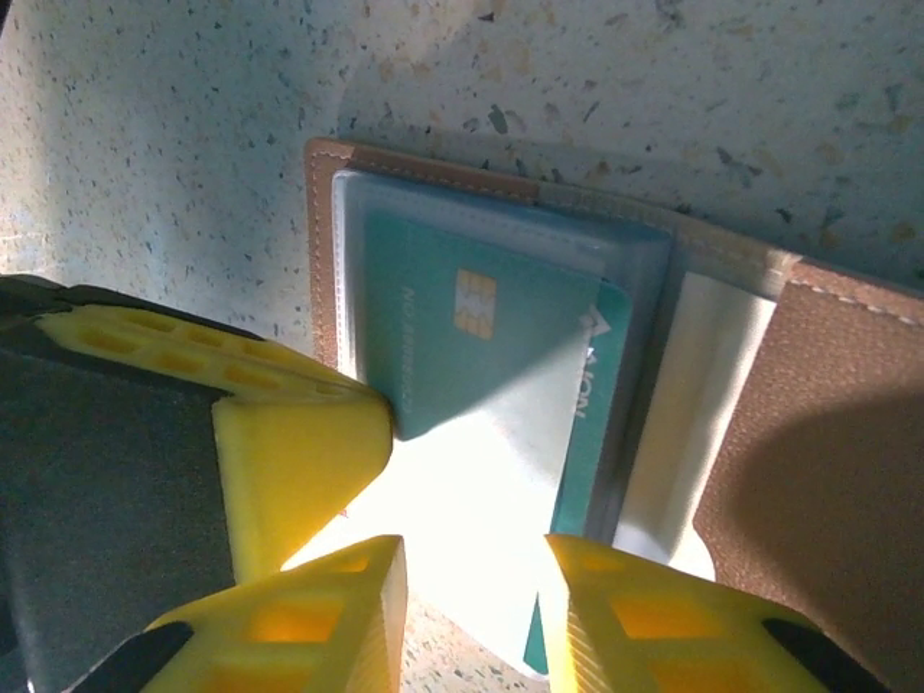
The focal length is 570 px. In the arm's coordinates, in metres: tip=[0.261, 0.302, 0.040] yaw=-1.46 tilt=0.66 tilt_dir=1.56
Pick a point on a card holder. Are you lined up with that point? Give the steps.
Card holder: at (829, 433)
Going straight down, the gripper lands at: (520, 516)
Error right in the image ≈ 0.043 m
Error up in the image ≈ 0.028 m
Image right, in the arm's axes = (cos(yaw), sin(yaw)) = (cos(-1.46), sin(-1.46)) = (0.111, -0.994)
Image up, in the arm's axes = (-sin(yaw), cos(yaw)) = (0.994, 0.111)
Move = error right × image right + error up × image up = 0.043 × (0.111, -0.994) + 0.028 × (0.994, 0.111) = (0.033, -0.040) m
New position = tip + move = (0.261, 0.302) + (0.033, -0.040) = (0.294, 0.262) m
Length of the move = √(0.033² + (-0.040)²) = 0.052 m
Lined up (within 0.02 m)? 0.052 ≥ 0.02, so no
